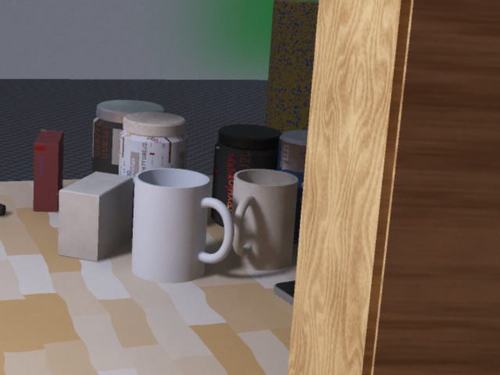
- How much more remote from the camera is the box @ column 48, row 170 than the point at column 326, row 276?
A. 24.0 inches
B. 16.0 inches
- A.
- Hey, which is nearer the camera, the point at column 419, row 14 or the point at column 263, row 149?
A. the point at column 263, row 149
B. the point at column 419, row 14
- B.
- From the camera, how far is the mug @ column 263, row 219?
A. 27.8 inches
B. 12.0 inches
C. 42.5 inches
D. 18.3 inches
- C.
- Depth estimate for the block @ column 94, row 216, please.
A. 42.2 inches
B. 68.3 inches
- A.
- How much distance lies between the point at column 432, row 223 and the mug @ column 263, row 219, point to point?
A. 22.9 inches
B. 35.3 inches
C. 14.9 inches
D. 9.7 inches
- A.
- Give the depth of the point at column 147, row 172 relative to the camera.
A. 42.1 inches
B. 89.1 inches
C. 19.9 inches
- A.
